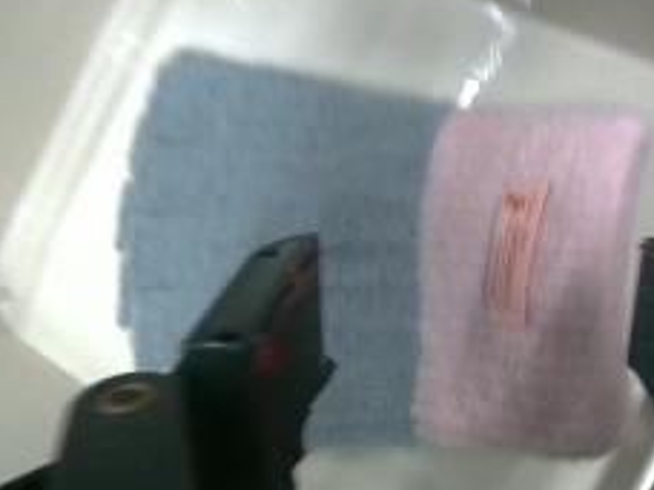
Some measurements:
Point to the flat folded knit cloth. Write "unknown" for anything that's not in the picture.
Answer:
417,207
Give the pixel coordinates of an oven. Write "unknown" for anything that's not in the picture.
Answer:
unknown
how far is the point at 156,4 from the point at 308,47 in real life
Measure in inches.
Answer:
2.6
